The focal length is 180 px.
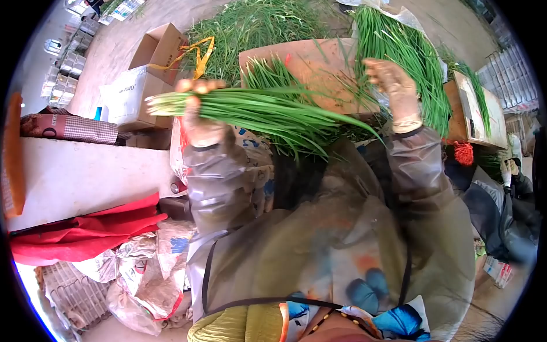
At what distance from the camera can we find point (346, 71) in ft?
1.877

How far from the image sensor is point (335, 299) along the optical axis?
0.470 feet

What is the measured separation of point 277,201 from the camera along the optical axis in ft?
1.575

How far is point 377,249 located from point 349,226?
86 millimetres

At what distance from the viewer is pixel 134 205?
63.6 cm

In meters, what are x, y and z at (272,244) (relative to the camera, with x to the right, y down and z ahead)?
(-0.001, 0.110, 0.252)

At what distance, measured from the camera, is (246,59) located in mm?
629

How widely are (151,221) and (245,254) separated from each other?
74.4 cm

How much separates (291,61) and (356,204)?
1.910 feet

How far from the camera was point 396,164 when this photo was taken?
278mm

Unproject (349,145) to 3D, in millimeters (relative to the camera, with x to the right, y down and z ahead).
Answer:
(302, -101, 656)

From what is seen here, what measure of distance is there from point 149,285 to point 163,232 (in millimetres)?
475

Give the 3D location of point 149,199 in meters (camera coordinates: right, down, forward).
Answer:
(-0.619, 0.139, 0.730)

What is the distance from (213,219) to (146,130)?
41.45 inches

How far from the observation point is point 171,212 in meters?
1.007

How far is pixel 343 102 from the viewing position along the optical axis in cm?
58.5

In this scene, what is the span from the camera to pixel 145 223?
700 millimetres

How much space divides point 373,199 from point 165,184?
37.74 inches
